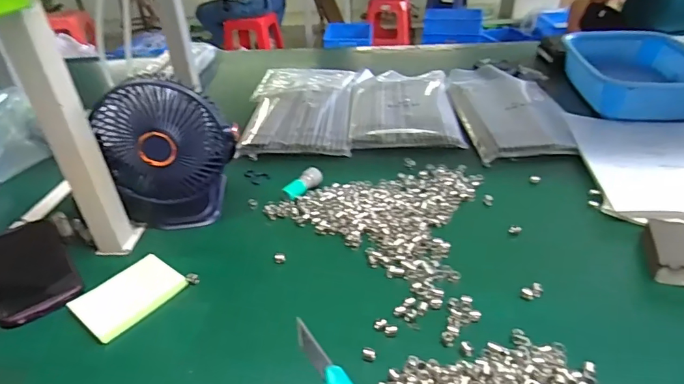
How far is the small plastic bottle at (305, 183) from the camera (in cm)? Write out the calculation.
Endpoints: (288, 196), (320, 170)
Real size ≈ 5.6 cm
Size in pixels = sqrt((320 - 288)^2 + (196 - 170)^2) = 41 px
Focal length ≈ 450 px
Depth = focal length * real size / size in pixels = 450 * 5.6 / 41 = 61.5 cm
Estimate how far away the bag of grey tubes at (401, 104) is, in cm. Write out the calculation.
Endpoints: (349, 132), (461, 131)
Real size ≈ 21.2 cm
Size in pixels = sqrt((461 - 349)^2 + (132 - 131)^2) = 112 px
Depth = focal length * real size / size in pixels = 450 * 21.2 / 112 = 85.2 cm
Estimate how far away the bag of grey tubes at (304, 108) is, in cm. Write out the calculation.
Endpoints: (236, 147), (350, 147)
Real size ≈ 21.2 cm
Size in pixels = 350 - 236 = 114 px
Depth = focal length * real size / size in pixels = 450 * 21.2 / 114 = 83.7 cm
